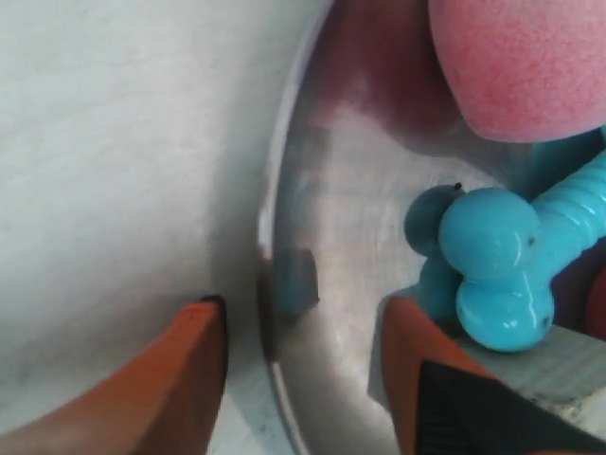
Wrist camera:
the depth at the point at (x=368, y=24)? (in centimetres)
Answer: 12.5
is the point at (x=249, y=304) nearer to camera compared to the point at (x=439, y=270)
(yes/no)
Answer: yes
So how much further back is the point at (x=248, y=404) than the point at (x=407, y=347), then? (in centimetres)
Answer: 2.7
For this image, determine the depth of the point at (x=575, y=144). (in centimetres)
Answer: 17.9
Estimate the distance from the camera to the point at (x=329, y=191). (in centimetres)
Answer: 12.6
The point at (x=575, y=144) to the point at (x=329, y=191), how far? (in centimetres)
Answer: 11.2
How far would I have to move to get from the point at (x=407, y=347) to the point at (x=439, y=270) in a straight line? (in centimetres)
Answer: 6.0
